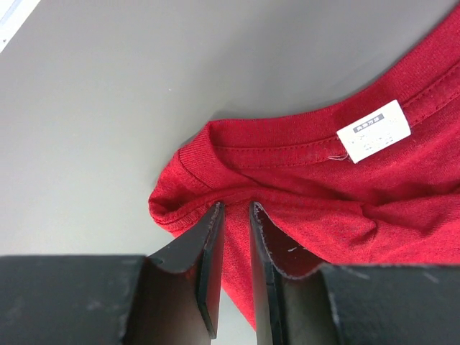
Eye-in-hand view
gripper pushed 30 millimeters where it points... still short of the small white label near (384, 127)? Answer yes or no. No.
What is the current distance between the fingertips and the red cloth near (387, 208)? 76 millimeters.
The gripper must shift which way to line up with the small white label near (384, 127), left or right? Right.
